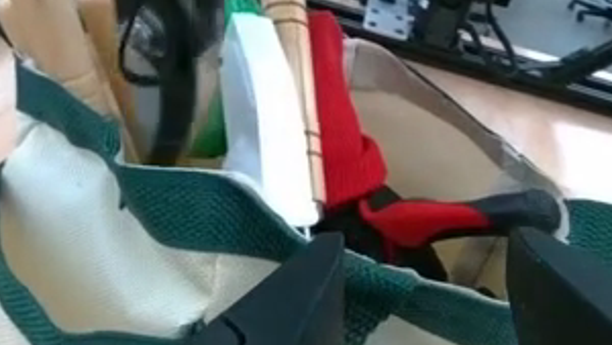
* **the red glove located at (x=345, y=152) range from camera (inches):** 9.8
* **the spot at (x=582, y=272) to the red glove located at (x=345, y=152) dist (inches):** 6.6
* **camera-to-spot at (x=457, y=135) distance (inches):** 10.2
* **camera-to-spot at (x=9, y=327) distance (inches):** 7.4
